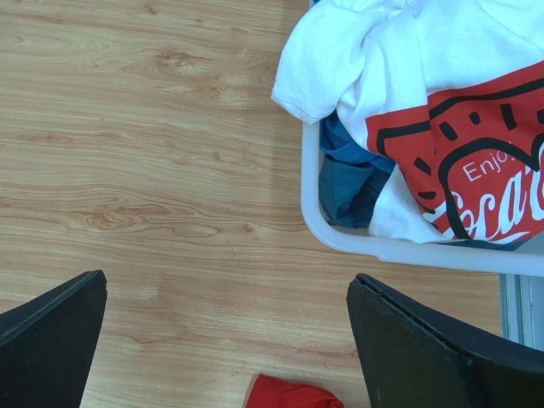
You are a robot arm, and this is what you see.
Please estimate how far the blue t-shirt at (351,175) lies ahead of the gripper tips along its pointing axis.
a: 4.9 in b: 2.5 in c: 3.5 in d: 7.0 in
d: 7.0 in
Is the white basket at (461,255) at a distance of less than 6 in from the tips of the gripper fingers?
a: No b: Yes
a: No
Tell me if the blue t-shirt at (351,175) is further right than the fingers.
a: Yes b: No
a: Yes
